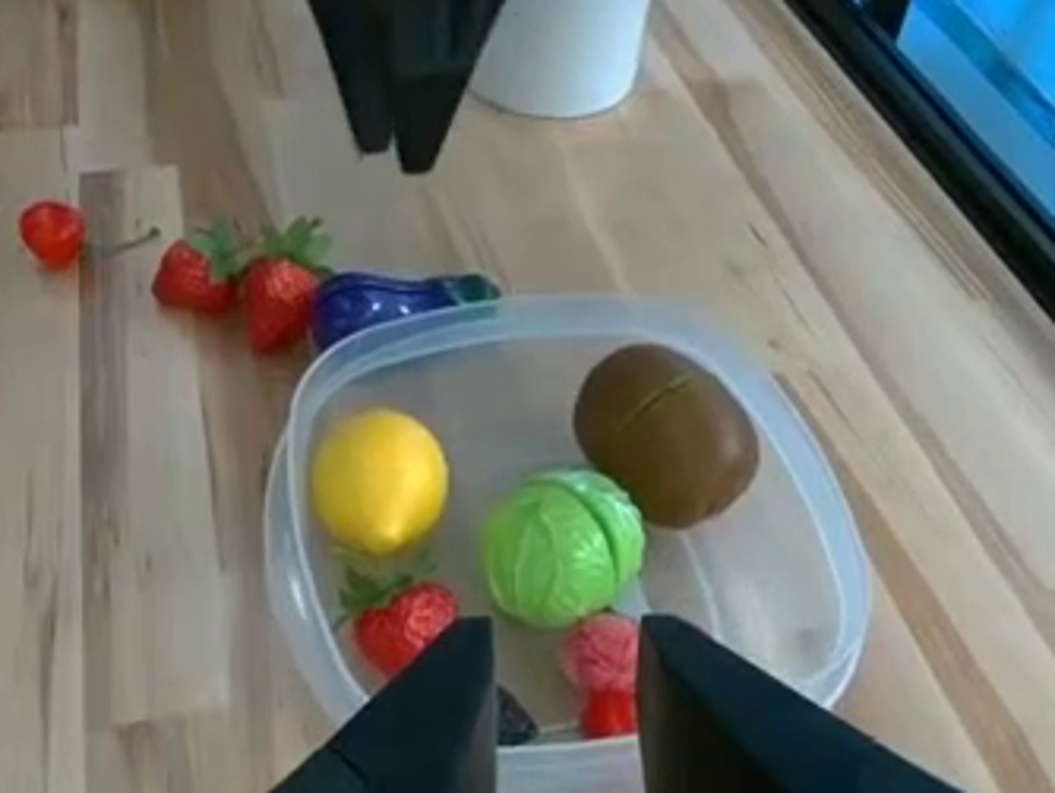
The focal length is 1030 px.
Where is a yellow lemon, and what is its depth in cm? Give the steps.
Position in the image: (377, 462)
Edges: (379, 409), (379, 554)
Span in the image = 554 - 409 = 145 px
Real span ≈ 4.8 cm
Depth = focal length * real span / span in the image = 1030 * 4.8 / 145 = 34.1 cm
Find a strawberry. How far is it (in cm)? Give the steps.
Position in the image: (285, 273)
Edges: (262, 352), (294, 224)
Span in the image = sqrt((294 - 262)^2 + (352 - 224)^2) = 132 px
Real span ≈ 5.4 cm
Depth = focal length * real span / span in the image = 1030 * 5.4 / 132 = 42.1 cm
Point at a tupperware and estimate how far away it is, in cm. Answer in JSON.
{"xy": [481, 368], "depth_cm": 41.2}
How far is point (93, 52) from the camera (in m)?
0.537
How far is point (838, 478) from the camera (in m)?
0.388
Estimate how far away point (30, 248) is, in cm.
42.2
